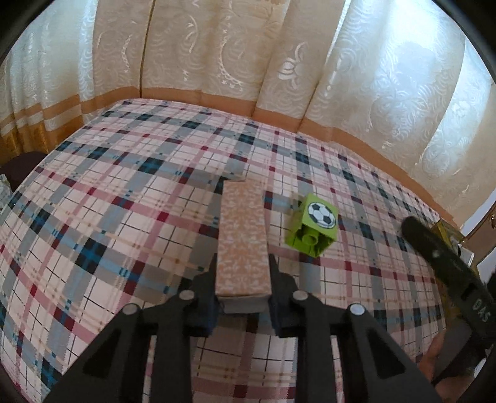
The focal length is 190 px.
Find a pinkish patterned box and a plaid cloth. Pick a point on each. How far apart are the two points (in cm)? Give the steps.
Pinkish patterned box: pixel (243, 290), depth ≈ 7.8 cm
Plaid cloth: pixel (112, 223), depth ≈ 12.5 cm
Difference in the image plane ≈ 10.7 cm
Depth difference = 12.5 − 7.8 = 4.7 cm
Total distance = √(difference in the image plane² + depth difference²) = √(10.7² + 4.7²) = 11.7 cm
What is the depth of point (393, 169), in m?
0.31
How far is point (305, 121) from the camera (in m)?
0.29
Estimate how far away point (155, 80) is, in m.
0.26
